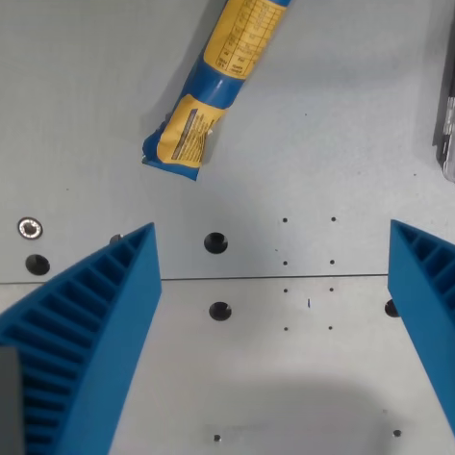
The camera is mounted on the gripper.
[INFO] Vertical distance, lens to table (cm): 39.4
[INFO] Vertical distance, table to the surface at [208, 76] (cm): 3.4
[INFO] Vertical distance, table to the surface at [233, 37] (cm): 3.5
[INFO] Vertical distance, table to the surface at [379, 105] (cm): 0.0
